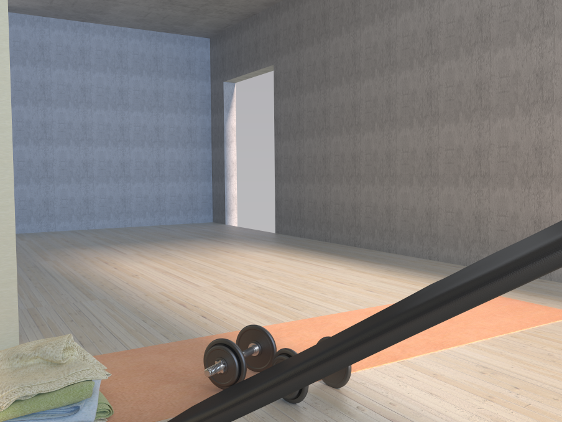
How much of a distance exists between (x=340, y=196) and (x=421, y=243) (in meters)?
1.20

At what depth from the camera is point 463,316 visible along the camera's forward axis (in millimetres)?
2806

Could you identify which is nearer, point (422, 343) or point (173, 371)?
point (173, 371)

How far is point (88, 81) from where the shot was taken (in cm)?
739

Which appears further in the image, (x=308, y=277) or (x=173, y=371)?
(x=308, y=277)

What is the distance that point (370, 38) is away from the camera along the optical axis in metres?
5.14

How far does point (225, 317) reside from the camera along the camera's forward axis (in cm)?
285

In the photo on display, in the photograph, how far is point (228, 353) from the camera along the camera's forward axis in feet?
6.03

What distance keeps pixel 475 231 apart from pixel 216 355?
292cm

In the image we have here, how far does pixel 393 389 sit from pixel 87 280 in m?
2.66

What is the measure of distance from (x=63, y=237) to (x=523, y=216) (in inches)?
200

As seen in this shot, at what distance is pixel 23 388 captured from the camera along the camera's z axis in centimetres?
150

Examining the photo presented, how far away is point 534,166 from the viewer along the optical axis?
375 centimetres

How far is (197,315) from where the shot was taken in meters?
2.89

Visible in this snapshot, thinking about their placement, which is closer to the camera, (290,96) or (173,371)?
(173,371)

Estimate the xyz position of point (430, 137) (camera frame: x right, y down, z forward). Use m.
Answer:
(1.24, -0.61, 4.56)

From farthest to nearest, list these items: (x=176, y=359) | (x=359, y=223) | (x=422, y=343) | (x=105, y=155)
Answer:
1. (x=105, y=155)
2. (x=359, y=223)
3. (x=422, y=343)
4. (x=176, y=359)

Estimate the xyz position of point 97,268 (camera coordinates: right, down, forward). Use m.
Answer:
(-1.45, 0.45, 4.38)

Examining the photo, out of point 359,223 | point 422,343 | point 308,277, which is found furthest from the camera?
point 359,223

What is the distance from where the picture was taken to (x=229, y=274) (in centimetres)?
405

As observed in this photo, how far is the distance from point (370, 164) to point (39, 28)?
473 centimetres

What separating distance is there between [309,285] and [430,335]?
125cm

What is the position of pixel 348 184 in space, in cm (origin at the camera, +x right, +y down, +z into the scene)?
(68, -27, 553)
